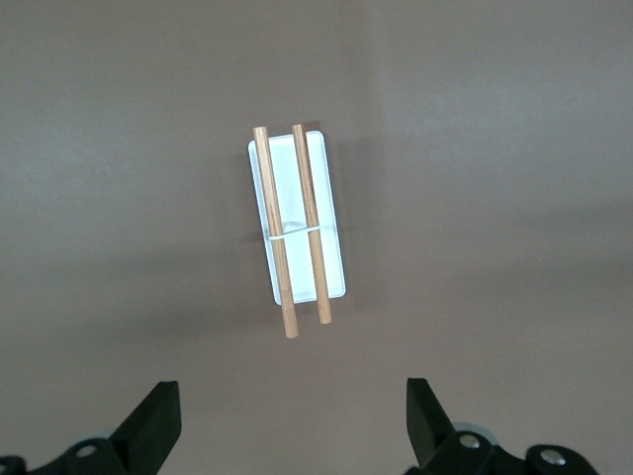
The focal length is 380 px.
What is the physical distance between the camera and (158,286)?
22.30 inches

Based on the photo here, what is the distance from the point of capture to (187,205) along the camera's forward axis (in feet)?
1.798

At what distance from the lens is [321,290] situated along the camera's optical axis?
1.535ft

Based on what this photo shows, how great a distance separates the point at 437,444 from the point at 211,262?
0.490 m

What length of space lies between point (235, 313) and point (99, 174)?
277mm

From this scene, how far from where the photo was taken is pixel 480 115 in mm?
534

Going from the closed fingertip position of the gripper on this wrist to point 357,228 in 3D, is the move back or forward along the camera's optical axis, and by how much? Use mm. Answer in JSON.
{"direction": "forward", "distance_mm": 393}

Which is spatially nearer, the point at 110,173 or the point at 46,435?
the point at 110,173

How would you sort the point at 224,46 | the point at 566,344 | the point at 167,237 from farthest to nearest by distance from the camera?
the point at 566,344, the point at 167,237, the point at 224,46

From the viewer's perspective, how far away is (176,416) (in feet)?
0.484

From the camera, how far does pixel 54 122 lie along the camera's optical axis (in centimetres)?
52.7

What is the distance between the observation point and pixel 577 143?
54.2 cm

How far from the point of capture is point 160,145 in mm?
534

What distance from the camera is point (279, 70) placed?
521mm

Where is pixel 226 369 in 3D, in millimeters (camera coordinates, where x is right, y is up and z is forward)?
(-143, -197, 589)

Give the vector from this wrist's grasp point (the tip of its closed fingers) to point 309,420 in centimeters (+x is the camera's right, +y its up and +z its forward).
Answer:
(-0.6, -22.0, 44.1)

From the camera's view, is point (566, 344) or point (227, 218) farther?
point (566, 344)

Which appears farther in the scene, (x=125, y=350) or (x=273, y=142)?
(x=125, y=350)

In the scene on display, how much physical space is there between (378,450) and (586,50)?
66.5 cm

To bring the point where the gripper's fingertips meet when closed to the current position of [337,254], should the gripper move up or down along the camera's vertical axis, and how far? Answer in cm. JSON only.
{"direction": "up", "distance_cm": 4.3}

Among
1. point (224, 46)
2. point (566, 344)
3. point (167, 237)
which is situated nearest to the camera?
point (224, 46)

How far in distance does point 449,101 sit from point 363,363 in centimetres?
40.4

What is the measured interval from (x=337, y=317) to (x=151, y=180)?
0.335 m

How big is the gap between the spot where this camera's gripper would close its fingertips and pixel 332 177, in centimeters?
41.1

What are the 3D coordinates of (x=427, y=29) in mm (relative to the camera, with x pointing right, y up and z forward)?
(147, 288, 515)

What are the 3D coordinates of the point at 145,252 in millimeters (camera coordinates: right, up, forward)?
(-254, -16, 558)

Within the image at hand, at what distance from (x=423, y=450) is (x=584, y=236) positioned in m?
0.571
